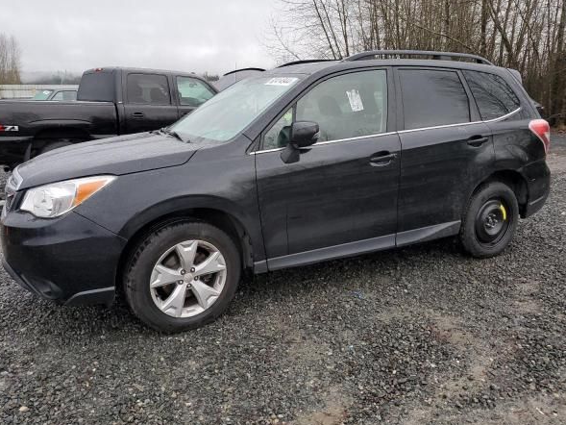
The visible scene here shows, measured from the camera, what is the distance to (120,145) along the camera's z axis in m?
3.34

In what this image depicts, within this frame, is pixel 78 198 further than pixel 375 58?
No

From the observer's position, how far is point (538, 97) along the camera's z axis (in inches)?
635

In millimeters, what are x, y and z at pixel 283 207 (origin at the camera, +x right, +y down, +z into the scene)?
(6, -37, 3176)

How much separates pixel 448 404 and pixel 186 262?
1687mm

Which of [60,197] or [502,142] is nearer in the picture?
[60,197]

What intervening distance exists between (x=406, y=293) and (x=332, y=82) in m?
1.71

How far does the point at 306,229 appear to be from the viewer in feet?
10.8

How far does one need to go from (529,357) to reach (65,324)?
2.93m

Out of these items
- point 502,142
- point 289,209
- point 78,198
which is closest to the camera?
point 78,198

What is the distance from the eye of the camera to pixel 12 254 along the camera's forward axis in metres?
2.76

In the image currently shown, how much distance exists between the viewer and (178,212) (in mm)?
2928

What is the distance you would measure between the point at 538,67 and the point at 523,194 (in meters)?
14.2

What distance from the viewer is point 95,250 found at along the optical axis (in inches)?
107

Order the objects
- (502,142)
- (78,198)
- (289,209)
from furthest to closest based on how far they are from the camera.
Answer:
(502,142)
(289,209)
(78,198)

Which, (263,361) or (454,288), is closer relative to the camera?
(263,361)

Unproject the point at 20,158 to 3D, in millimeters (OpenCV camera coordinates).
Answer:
(-3612, -748, 6339)

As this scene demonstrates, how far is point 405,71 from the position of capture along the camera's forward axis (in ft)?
12.3

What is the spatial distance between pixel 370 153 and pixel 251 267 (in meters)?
1.22

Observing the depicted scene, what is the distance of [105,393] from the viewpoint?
95.9 inches

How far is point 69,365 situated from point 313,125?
211 cm

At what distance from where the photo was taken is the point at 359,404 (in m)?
2.37

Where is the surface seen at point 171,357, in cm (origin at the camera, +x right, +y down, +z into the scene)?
(-67, 86, 277)
